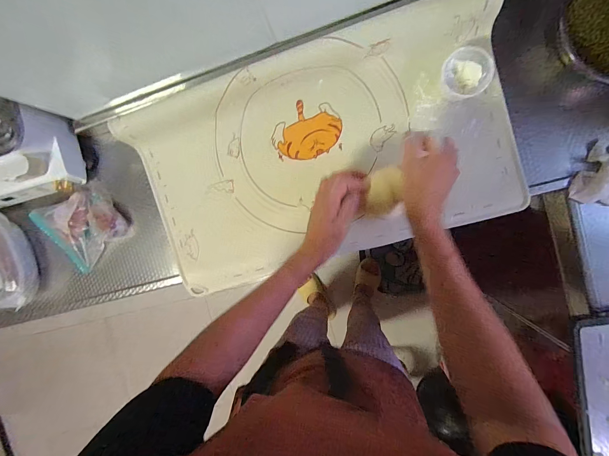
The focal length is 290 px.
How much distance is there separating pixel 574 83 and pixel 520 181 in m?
0.176

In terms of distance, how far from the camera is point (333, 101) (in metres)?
0.540

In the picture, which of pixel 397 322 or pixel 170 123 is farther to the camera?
pixel 397 322

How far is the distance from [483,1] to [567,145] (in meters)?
0.283

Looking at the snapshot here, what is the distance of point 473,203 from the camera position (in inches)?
20.67

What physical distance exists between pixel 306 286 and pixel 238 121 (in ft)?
3.044

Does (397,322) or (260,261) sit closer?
(260,261)

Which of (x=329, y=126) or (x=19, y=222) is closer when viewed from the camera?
(x=329, y=126)

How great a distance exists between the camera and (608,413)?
1.688ft

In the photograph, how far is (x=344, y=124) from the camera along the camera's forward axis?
54.2 centimetres

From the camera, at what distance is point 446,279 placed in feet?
1.121

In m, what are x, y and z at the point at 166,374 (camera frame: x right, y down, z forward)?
(-0.166, 0.176, 0.345)

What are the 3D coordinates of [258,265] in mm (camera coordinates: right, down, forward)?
(-95, 77, 597)

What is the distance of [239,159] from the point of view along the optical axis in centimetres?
57.6

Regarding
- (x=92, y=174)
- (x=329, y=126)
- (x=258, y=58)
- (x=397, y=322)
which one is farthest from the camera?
(x=397, y=322)

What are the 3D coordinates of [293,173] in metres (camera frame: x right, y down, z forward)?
(-0.023, -0.108, 0.563)

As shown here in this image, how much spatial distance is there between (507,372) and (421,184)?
22.3cm

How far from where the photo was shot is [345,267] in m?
1.355

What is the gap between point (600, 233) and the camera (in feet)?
1.658

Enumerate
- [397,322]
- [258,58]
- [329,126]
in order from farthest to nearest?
[397,322] → [329,126] → [258,58]

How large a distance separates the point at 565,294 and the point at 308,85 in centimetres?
63.0

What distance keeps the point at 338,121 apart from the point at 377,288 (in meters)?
0.981

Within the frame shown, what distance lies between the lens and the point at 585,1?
0.459 metres
